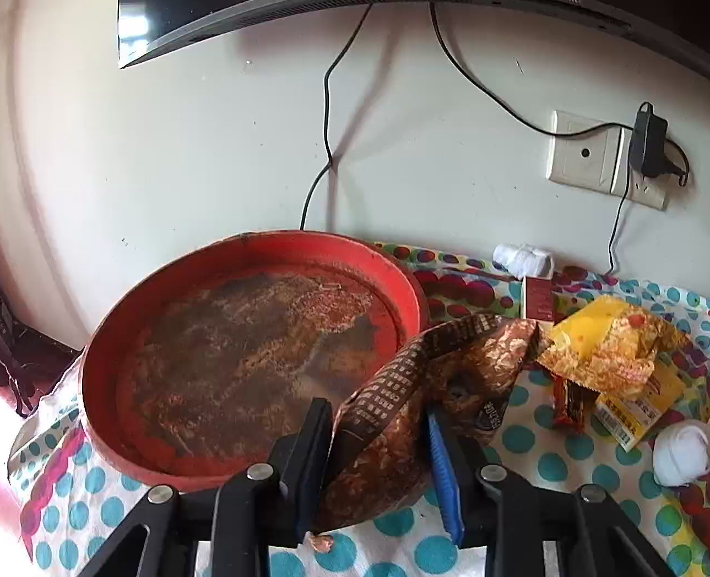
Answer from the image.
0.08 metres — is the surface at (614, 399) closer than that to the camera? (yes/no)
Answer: No.
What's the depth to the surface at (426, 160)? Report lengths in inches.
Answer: 14.7 inches.
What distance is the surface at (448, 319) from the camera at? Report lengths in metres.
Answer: 0.313 metres.
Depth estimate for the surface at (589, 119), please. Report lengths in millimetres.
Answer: 277 millimetres.
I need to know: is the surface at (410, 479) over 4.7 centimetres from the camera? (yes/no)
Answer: Yes.
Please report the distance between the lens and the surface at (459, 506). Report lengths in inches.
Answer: 2.3 inches.
